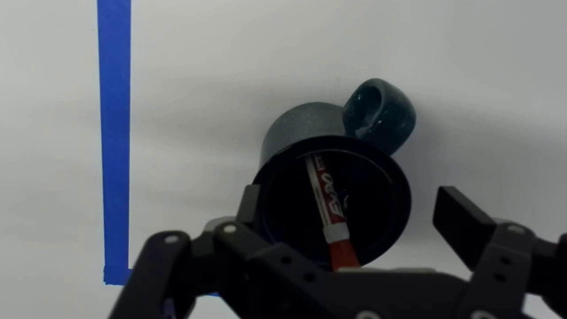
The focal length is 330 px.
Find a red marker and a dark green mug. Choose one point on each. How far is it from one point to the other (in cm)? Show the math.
Red marker: pixel (335, 229), depth ≈ 21.7 cm
Dark green mug: pixel (355, 133), depth ≈ 20.4 cm
Difference in the image plane ≈ 6.4 cm
Depth difference = 21.7 - 20.4 = 1.3 cm
Straight-line distance = √(difference in the image plane² + depth difference²) = √(6.4² + 1.3²) = 6.5 cm
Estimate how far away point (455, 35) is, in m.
0.25
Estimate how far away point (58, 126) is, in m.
0.27
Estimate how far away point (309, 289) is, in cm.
8.1
